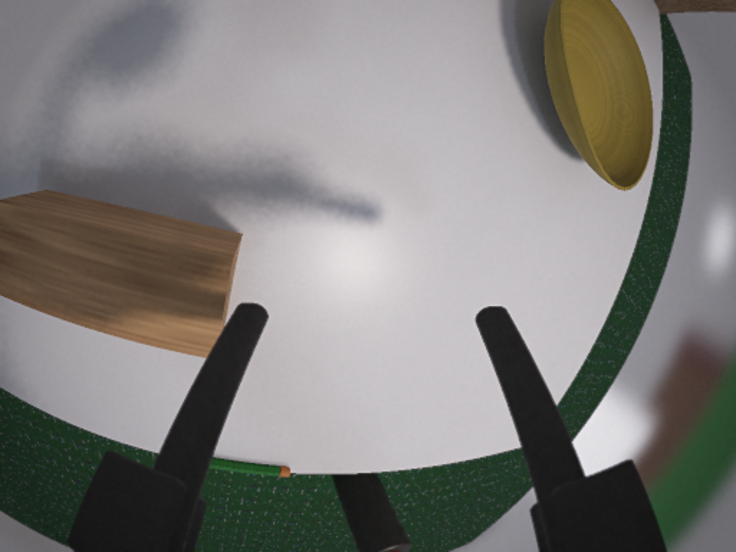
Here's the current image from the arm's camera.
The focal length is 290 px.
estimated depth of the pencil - 7.2 inches
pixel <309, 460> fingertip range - 7.1 inches
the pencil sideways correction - Left 3.7 inches
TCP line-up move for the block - Left 3.7 inches / up 1.0 inches
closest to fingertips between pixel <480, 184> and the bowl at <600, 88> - Pixel <480, 184>
